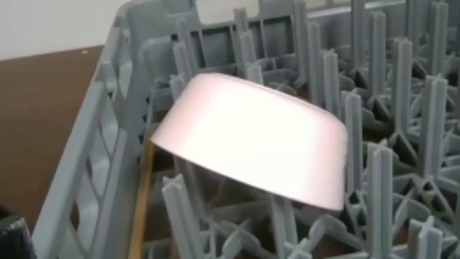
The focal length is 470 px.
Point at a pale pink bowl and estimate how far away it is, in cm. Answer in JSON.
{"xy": [245, 130], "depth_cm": 23.6}
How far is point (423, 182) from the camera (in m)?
0.315
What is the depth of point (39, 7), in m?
0.605
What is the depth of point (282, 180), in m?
0.228
